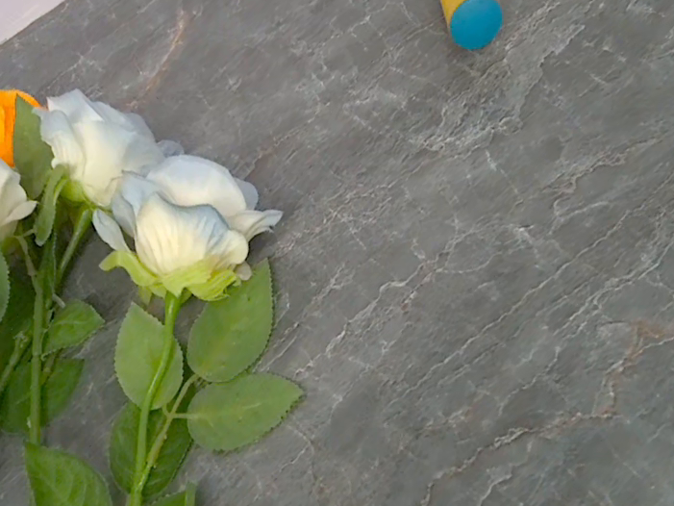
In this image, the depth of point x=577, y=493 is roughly 242 mm.
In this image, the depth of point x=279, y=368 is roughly 299 mm.
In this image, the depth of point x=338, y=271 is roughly 318 mm.
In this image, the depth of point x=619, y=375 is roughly 261 mm.
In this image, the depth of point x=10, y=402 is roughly 315 mm.
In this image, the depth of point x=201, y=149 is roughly 385 mm.
